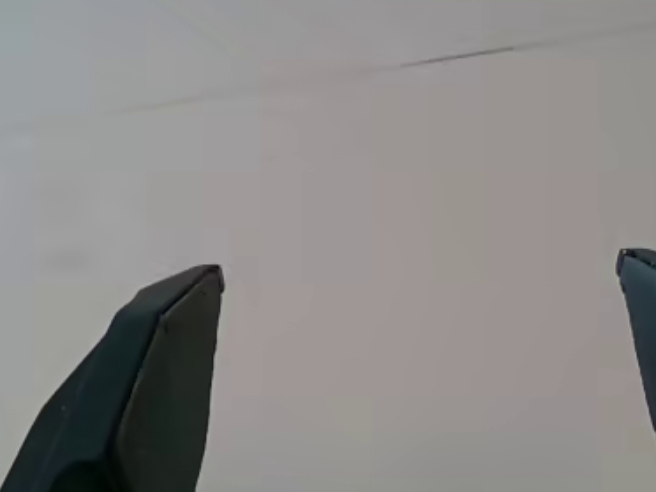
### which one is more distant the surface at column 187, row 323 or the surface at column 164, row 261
surface at column 164, row 261

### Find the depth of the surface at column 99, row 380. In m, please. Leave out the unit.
0.087

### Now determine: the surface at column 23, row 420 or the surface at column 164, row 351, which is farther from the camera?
surface at column 23, row 420

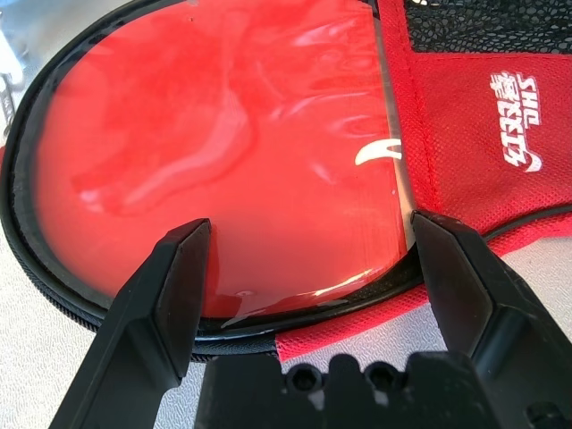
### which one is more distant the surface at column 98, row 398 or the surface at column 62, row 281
surface at column 62, row 281

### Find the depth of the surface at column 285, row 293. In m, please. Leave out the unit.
0.124

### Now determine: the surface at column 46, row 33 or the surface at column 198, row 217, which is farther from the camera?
surface at column 46, row 33

